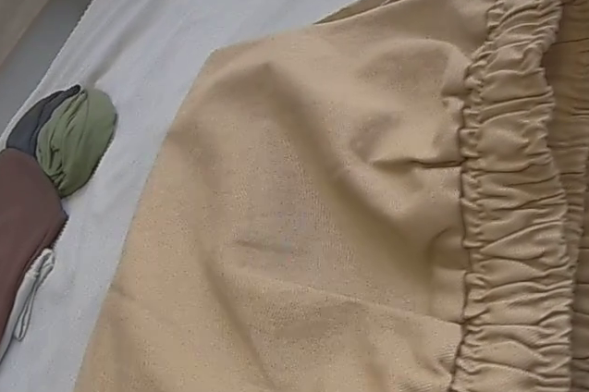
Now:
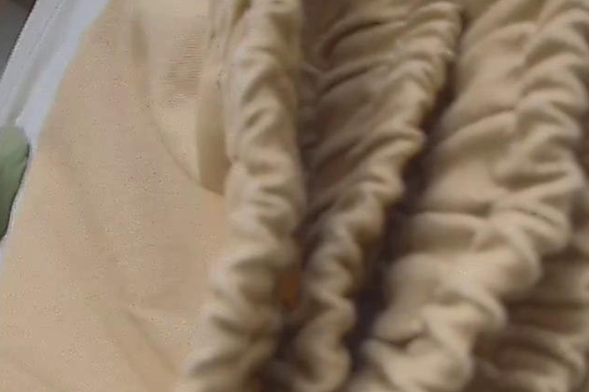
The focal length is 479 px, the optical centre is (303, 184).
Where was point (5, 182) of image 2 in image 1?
[92, 143]
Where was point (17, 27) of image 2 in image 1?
out of view
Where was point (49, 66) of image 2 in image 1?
[140, 42]
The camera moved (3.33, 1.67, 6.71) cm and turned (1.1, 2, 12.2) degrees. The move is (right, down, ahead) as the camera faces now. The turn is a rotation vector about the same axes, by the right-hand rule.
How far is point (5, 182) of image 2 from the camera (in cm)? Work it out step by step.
Same point in image 1: (92, 143)
Lens distortion: too large to triangulate
Depth by eye ≈ 38.3 cm
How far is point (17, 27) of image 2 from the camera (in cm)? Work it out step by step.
Same point in image 1: out of view, so can't triangulate
Depth by eye ≈ 111.6 cm
